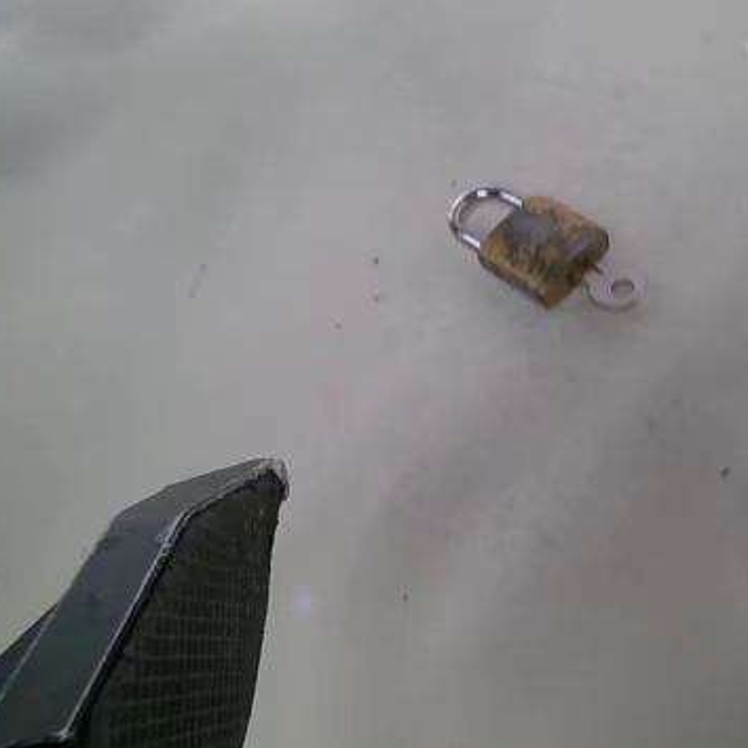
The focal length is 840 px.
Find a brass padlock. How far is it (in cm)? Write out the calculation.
Position in the image: (544, 248)
Edge pixels: (522, 289), (571, 210)
Span in pixels = √((571 − 522)² + (289 − 210)²) = 93 px
Physical span ≈ 2.3 cm
Depth = focal length × physical span / span in pixels = 840 × 2.3 / 93 = 20.8 cm
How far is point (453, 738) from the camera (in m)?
0.14
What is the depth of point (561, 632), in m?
0.15
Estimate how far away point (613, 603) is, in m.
0.15
